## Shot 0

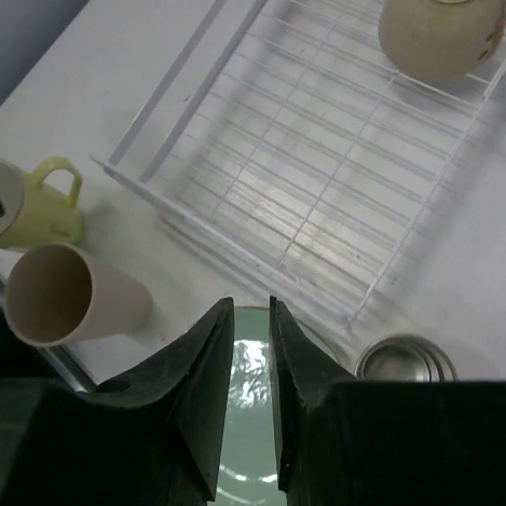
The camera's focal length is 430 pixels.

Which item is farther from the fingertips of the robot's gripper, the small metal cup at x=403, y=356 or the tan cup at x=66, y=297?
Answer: the tan cup
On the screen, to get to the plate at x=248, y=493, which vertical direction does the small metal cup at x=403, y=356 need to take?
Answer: down
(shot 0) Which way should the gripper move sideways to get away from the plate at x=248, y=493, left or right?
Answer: right
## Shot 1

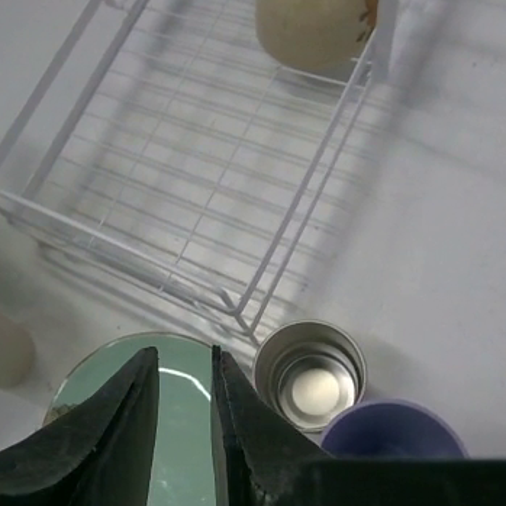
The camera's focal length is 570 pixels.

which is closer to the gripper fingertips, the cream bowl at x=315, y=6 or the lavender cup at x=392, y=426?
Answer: the lavender cup
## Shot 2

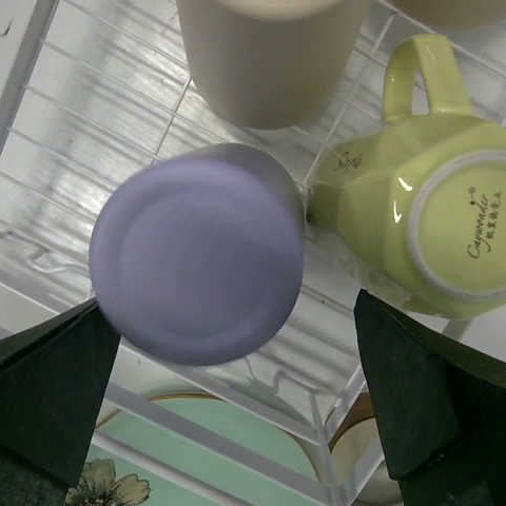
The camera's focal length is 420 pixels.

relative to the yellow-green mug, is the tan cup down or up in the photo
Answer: up
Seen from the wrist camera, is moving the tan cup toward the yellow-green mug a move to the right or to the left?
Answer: right
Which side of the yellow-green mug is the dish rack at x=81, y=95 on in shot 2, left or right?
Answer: left
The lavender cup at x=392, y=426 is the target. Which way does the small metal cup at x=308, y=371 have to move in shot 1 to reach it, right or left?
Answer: right
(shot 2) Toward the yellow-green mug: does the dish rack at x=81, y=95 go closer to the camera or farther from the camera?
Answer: closer
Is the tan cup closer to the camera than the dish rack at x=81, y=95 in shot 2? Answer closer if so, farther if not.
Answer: closer
